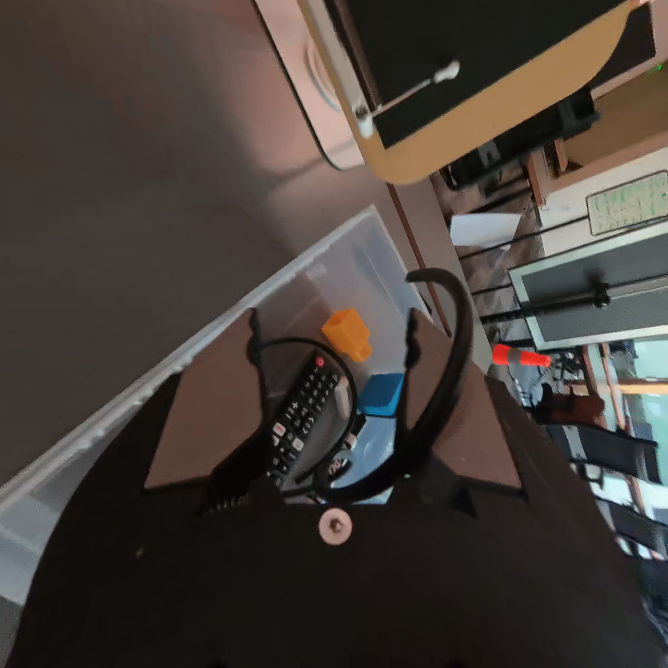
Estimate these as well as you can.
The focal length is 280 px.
Q: What is the distance between the camera and the spot at pixel column 388, row 478? (in cm)
A: 8 centimeters.
Q: For this image, determine the depth of the spot at pixel column 76, row 525. (in cm)
A: 5 centimeters.
Q: does the camera sit more than 40 centimeters from the spot at pixel column 76, row 352
A: No.
Q: In three-dimensional space, how far apart are the spot at pixel column 599, row 77 and the spot at pixel column 323, row 30? (in cm)
A: 267 centimeters.
Q: whether the spot at pixel column 575, row 479 is farther from the viewer than the spot at pixel column 599, row 77
A: No.
Q: In three-dimensional space, how far apart are the spot at pixel column 192, row 406 and the spot at pixel column 388, row 478? (in cm)
A: 6 centimeters.
Q: Between the spot at pixel column 323, row 30 and the spot at pixel column 192, row 406, what's closest to the camera?
A: The spot at pixel column 192, row 406.
